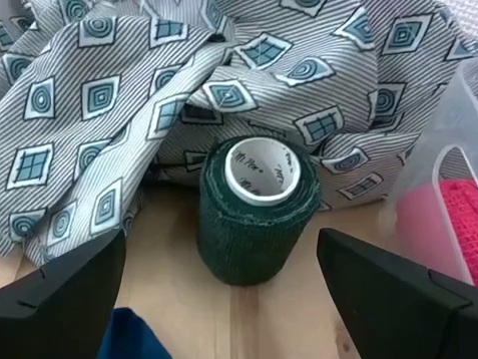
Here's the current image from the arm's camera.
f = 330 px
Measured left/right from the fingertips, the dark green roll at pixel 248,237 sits 9 mm to the right.
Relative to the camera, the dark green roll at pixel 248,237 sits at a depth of 118 mm.
